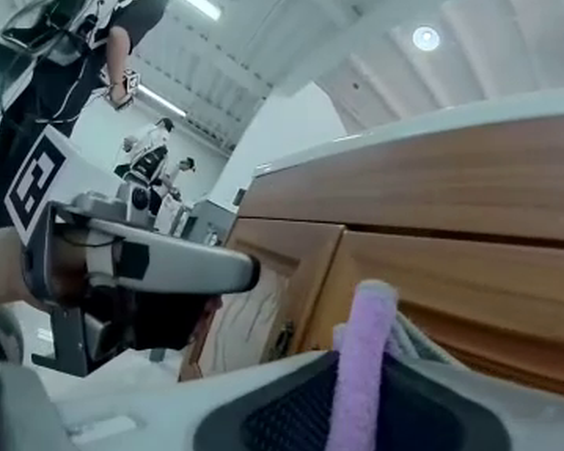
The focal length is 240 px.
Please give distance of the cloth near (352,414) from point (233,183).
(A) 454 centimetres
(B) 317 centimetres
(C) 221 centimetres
B
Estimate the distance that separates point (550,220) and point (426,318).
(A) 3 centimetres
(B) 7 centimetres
B
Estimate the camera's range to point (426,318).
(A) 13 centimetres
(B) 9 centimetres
B
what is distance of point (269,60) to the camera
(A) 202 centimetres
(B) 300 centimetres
B
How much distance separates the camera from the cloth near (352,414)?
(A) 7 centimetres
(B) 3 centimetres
A
